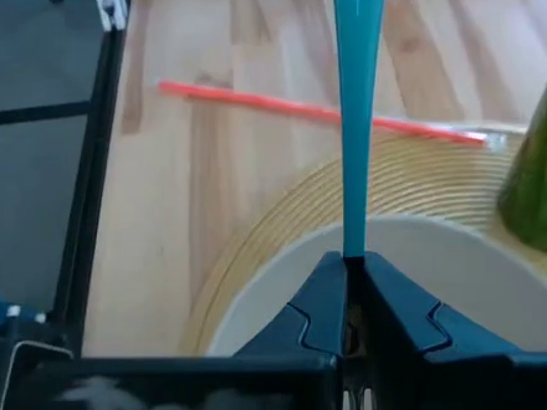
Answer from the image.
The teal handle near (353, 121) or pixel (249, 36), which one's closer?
The teal handle near (353, 121).

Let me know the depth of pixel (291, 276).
19.2 centimetres.

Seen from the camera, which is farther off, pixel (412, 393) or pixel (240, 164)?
Pixel (240, 164).

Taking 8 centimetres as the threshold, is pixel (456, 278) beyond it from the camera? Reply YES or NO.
YES.

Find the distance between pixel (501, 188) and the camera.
25.5 centimetres.

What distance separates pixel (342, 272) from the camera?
9.0 centimetres.

